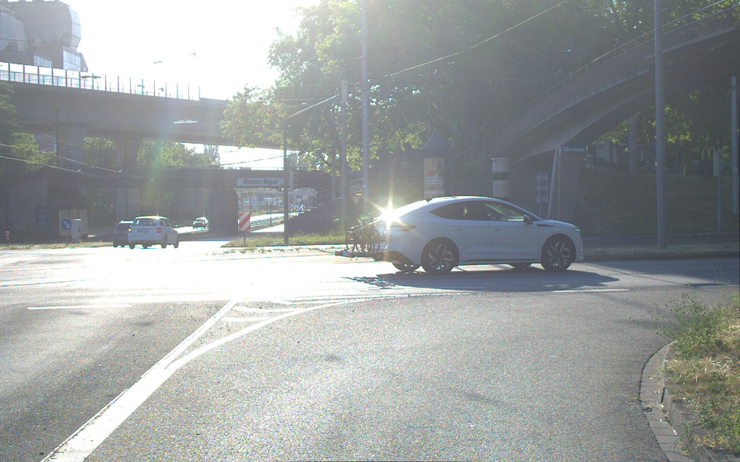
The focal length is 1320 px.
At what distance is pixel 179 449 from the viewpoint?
26.6ft

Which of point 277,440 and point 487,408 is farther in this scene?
point 487,408

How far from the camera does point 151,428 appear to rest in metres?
8.89

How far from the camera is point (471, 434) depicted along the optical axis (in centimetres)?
888

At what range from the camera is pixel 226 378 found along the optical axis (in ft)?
37.7

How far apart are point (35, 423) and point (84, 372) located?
2.89 meters

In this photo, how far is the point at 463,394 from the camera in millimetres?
10649

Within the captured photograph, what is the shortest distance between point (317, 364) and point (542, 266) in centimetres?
1584

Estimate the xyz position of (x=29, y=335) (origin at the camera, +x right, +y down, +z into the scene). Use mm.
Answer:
(-3947, 1265, 15440)

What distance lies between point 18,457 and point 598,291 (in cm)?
1589

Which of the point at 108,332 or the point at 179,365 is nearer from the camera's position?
the point at 179,365

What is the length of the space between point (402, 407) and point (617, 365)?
346 centimetres

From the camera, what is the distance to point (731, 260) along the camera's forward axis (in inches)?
1262

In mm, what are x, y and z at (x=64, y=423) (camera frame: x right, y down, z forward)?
(-2120, 1371, 9240)

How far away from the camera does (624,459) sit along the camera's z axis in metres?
8.08

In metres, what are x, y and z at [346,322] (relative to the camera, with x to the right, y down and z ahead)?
(-0.27, 1.22, 16.85)

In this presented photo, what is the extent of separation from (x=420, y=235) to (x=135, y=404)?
17055mm

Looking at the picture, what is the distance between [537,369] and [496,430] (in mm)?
3376

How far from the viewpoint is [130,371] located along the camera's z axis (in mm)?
12050

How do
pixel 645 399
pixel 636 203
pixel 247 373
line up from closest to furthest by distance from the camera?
pixel 645 399 → pixel 247 373 → pixel 636 203

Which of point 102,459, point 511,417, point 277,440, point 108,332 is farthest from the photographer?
point 108,332

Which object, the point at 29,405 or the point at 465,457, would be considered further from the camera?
the point at 29,405

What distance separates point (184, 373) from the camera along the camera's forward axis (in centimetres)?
1191
